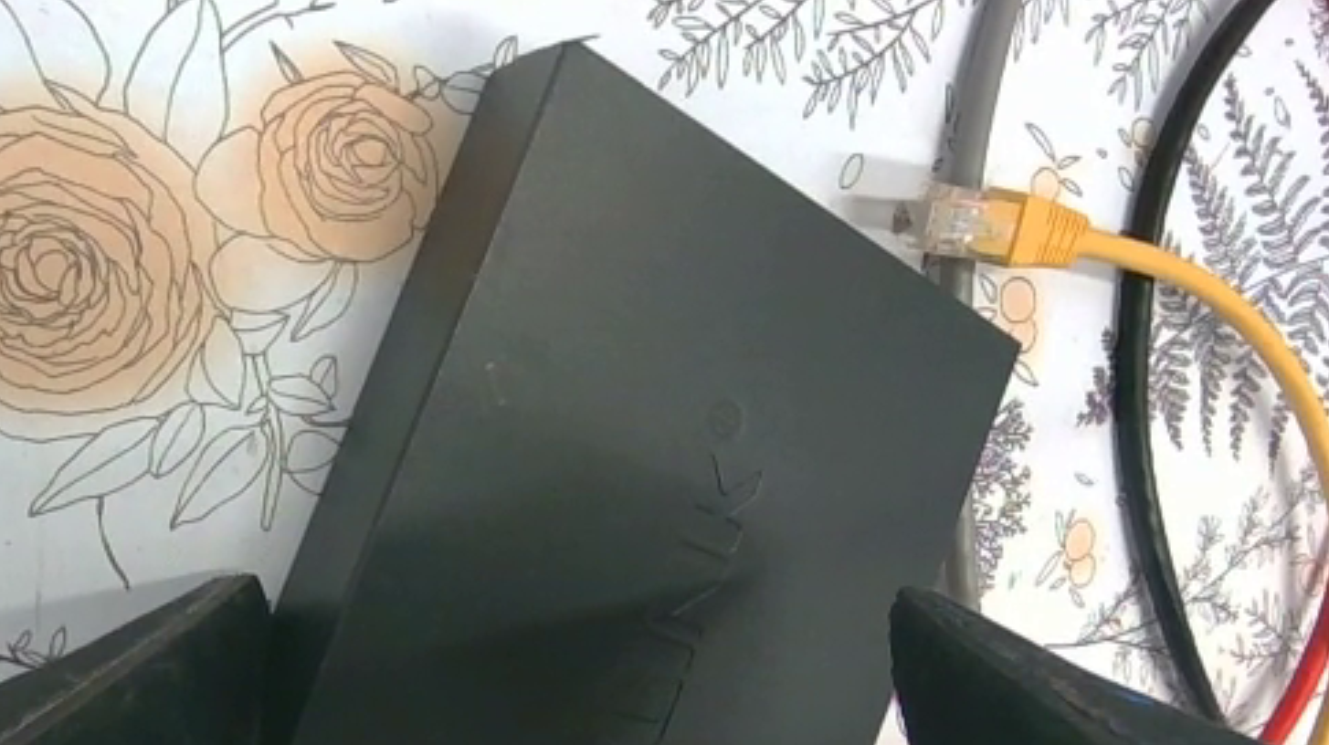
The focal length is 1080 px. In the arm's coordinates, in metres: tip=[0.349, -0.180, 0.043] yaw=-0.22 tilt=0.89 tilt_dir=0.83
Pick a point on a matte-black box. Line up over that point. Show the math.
Matte-black box: pixel (669, 428)
Where the gripper would land: (574, 610)
Offset right in the image ~ 0.011 m
Offset up in the image ~ 0.026 m
Image right, in the arm's axes = (cos(yaw), sin(yaw)) = (cos(-0.22), sin(-0.22)) = (0.976, -0.218)
Image up, in the arm's axes = (-sin(yaw), cos(yaw)) = (0.218, 0.976)
Move = offset right * image right + offset up * image up = 0.011 * (0.976, -0.218) + 0.026 * (0.218, 0.976) = (0.016, 0.023) m
Target = tip + move = (0.349, -0.180) + (0.016, 0.023) = (0.365, -0.157) m
Distance to move = sqrt(0.016**2 + 0.023**2) = 0.028 m
Lined up to begin with (within 0.02 m)? 0.028 >= 0.02, so no
